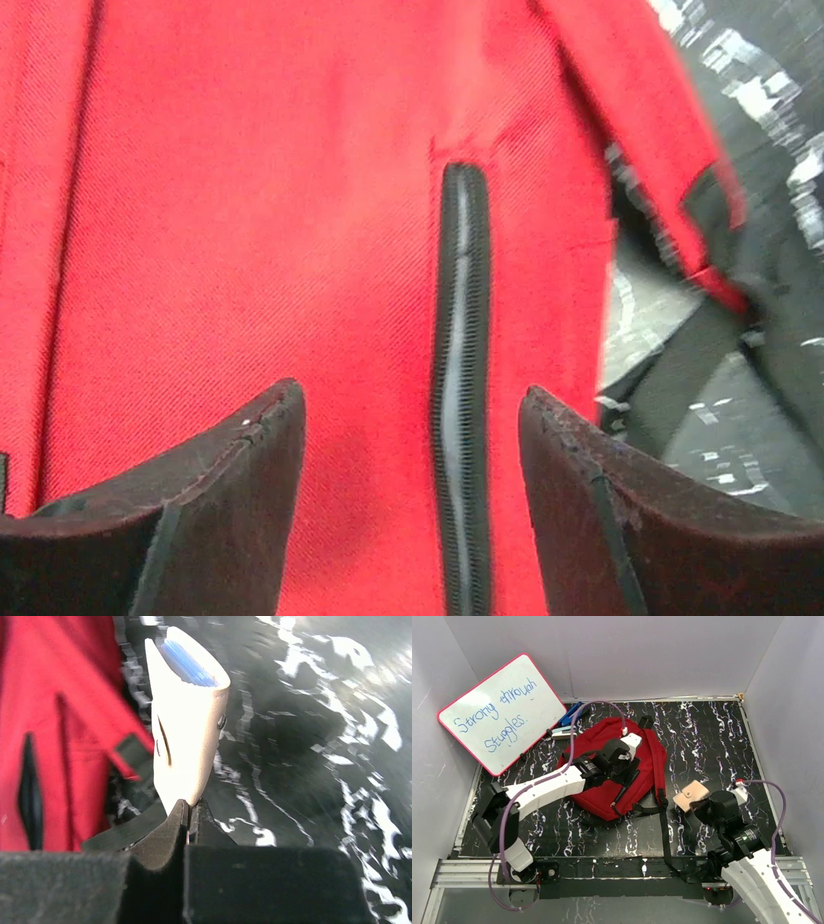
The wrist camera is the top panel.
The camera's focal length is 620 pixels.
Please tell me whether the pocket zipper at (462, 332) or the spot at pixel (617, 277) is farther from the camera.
the spot at pixel (617, 277)
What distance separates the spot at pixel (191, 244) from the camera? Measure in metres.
0.195 metres
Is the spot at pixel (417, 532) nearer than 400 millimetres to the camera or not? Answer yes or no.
yes
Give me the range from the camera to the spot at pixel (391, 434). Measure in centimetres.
19.2 centimetres
